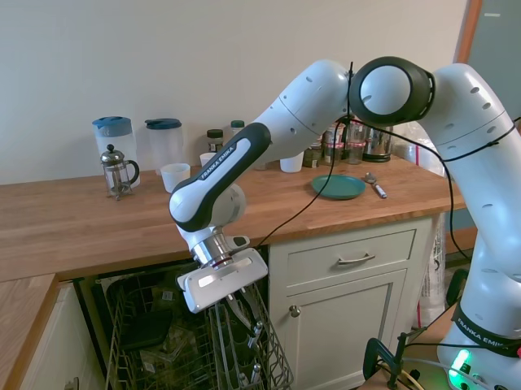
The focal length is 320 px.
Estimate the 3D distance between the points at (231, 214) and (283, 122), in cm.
22.5
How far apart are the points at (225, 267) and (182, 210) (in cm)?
18.3
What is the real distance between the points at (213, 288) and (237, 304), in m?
0.06
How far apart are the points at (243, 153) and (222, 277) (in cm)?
28.3
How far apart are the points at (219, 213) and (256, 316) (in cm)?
23.8
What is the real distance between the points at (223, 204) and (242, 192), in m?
0.08
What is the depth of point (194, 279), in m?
0.67
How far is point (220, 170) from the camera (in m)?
0.59
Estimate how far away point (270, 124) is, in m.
0.58
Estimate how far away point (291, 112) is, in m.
0.57
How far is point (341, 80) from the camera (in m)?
0.55
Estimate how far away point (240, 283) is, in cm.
70.5
